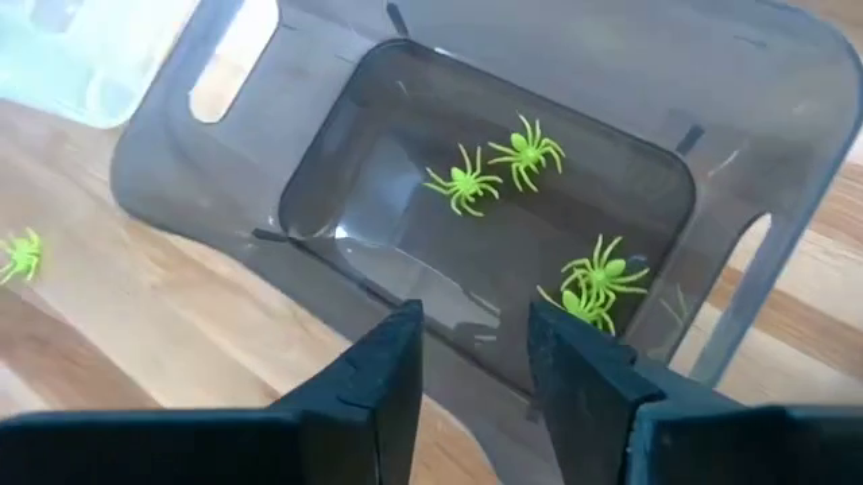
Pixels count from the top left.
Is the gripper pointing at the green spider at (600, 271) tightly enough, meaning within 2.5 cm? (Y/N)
N
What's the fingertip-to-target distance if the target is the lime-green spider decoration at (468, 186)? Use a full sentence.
From the end effector fingertips to the lime-green spider decoration at (468, 186) it is 10.2 cm.
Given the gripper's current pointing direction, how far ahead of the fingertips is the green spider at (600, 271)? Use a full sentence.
Counting only the direction the gripper points, the green spider at (600, 271) is ahead of the jaw tips by 6.8 cm.
